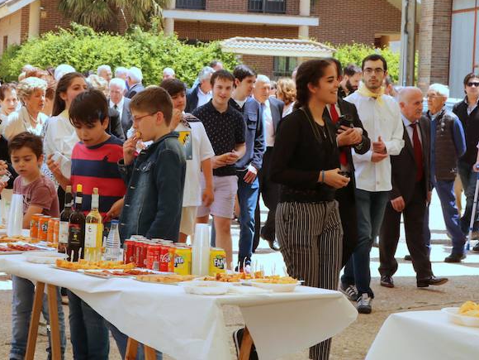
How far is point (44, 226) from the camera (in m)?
5.922
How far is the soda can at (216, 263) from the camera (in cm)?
480.1
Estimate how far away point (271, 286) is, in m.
4.402
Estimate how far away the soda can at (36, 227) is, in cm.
597.9
